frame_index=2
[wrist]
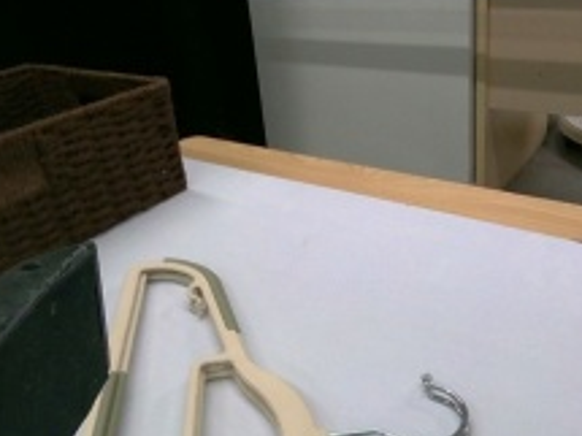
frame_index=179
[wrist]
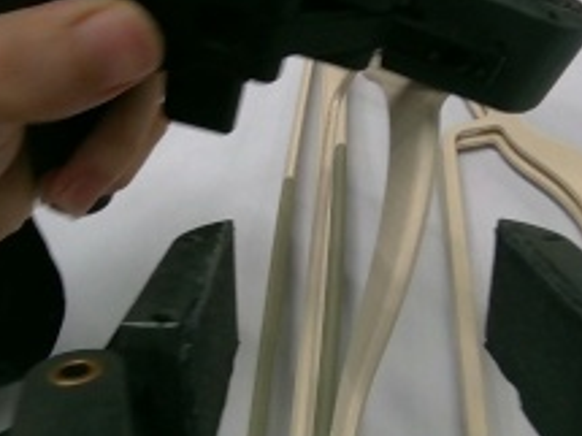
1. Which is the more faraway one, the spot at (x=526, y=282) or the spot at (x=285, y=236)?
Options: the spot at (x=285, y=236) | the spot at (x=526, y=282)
the spot at (x=285, y=236)
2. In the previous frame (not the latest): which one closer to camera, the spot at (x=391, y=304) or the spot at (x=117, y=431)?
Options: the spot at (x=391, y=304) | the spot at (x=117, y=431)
the spot at (x=117, y=431)
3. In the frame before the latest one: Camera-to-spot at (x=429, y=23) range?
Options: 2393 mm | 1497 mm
1497 mm
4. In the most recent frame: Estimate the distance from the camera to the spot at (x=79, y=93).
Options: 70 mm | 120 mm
120 mm
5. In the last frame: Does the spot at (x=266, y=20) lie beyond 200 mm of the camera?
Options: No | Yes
No
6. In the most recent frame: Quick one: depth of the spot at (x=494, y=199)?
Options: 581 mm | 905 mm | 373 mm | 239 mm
239 mm
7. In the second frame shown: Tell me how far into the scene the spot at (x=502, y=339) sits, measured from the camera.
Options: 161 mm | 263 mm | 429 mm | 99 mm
99 mm
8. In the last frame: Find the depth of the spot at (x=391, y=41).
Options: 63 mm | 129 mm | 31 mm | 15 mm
129 mm
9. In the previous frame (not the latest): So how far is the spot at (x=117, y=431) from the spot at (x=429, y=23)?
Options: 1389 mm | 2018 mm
1389 mm
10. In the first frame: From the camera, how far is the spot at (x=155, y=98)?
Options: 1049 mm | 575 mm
575 mm
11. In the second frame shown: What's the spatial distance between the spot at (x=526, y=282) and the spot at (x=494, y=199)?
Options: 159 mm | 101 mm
159 mm
